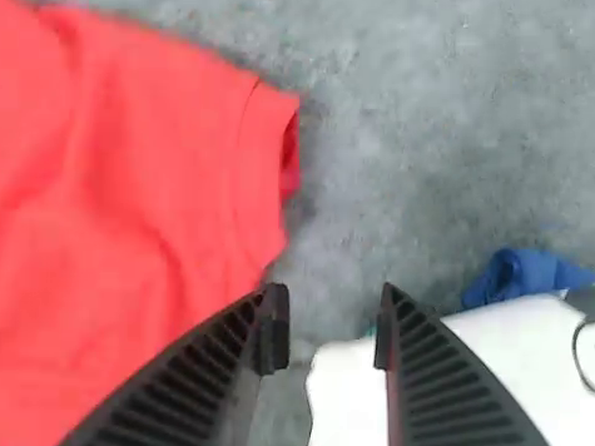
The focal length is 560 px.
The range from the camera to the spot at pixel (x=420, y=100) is 255 mm.
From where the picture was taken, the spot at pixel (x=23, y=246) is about 233 mm away.
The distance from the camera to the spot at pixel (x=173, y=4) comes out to 236 mm.
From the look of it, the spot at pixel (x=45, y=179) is 232 mm from the camera.
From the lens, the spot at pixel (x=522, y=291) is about 228 mm away.
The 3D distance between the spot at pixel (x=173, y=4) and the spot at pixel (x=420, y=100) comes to 114 mm.
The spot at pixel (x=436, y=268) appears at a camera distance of 260 mm.
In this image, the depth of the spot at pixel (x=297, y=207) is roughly 249 mm.
